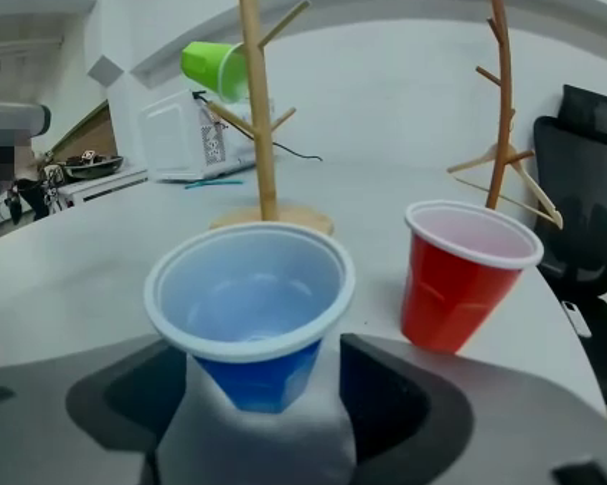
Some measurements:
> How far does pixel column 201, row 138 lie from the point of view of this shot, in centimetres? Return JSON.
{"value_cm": 48.8}
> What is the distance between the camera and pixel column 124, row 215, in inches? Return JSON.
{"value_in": 13.6}
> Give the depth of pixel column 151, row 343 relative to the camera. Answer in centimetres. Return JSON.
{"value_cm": 6.5}
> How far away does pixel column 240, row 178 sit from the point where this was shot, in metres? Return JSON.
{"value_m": 0.587}
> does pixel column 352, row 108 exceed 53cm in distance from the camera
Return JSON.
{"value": true}
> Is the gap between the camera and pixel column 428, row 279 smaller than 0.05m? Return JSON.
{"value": false}
